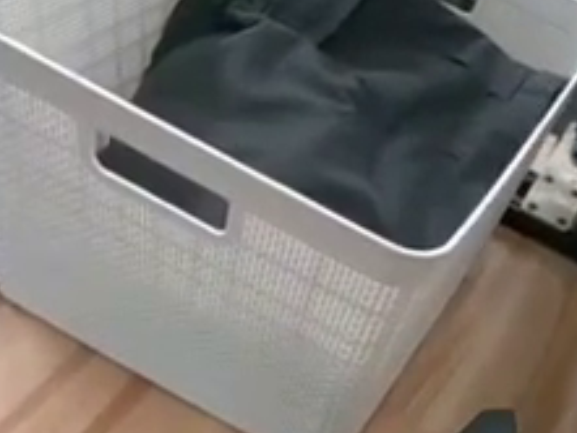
From where this photo was taken, how far away is the spot at (14, 204)?
Roughly 53.4 cm from the viewpoint.
the spot at (246, 207) vs the spot at (95, 298), which is further away
The spot at (95, 298) is more distant.
Need the farther of the spot at (340, 376) and the spot at (19, 395) from the camera.
I think the spot at (19, 395).
What's the length of the vector from the spot at (19, 395) to the spot at (142, 379)?
Close to 7.2 cm.
Work out how far the spot at (249, 403) is from the spot at (95, 298).
They're about 11.3 cm apart.
i need the depth for the spot at (142, 379)
Somewhere near 58.5 cm.
